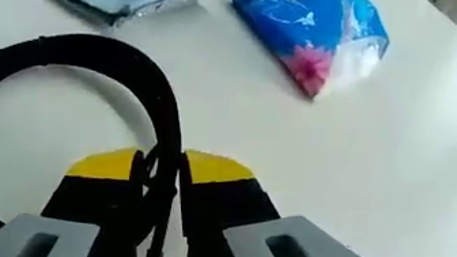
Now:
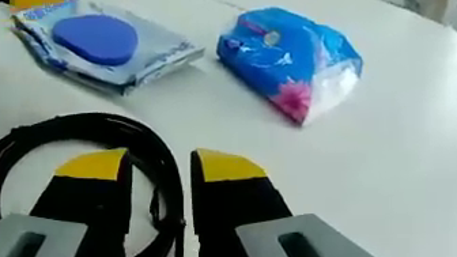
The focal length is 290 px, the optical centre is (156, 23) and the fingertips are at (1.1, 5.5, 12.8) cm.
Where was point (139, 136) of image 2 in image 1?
[135, 66]
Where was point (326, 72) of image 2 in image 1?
[351, 45]
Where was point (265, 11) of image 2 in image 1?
out of view
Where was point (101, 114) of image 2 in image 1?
[93, 37]
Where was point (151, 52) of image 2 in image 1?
out of view
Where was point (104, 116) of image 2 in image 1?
[97, 39]
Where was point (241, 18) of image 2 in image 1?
out of view
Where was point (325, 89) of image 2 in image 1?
[346, 63]
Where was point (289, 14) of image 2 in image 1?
out of view
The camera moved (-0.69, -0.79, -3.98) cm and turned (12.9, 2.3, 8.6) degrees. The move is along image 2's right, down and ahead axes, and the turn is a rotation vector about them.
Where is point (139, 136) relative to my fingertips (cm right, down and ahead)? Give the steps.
Same point in image 1: (135, 66)
Lens distortion: too large to triangulate
Estimated depth ≈ 18.6 cm
Right of the camera ≈ -1.2 cm
Down from the camera ≈ 7.7 cm
From the fingertips = (right, down, depth) - fingertips = (-1.2, 7.7, 18.6) - (1.1, 5.5, 12.8) = (-2.3, 2.2, 5.8) cm
Would the fingertips close on that exact spot? no
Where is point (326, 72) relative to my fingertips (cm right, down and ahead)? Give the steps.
Same point in image 1: (351, 45)
Lens distortion: too large to triangulate
Estimated depth ≈ 22.3 cm
Right of the camera ≈ 15.1 cm
Down from the camera ≈ 4.4 cm
From the fingertips = (right, down, depth) - fingertips = (15.1, 4.4, 22.3) - (1.1, 5.5, 12.8) = (14.0, -1.1, 9.5) cm
Would the fingertips close on that exact spot? no
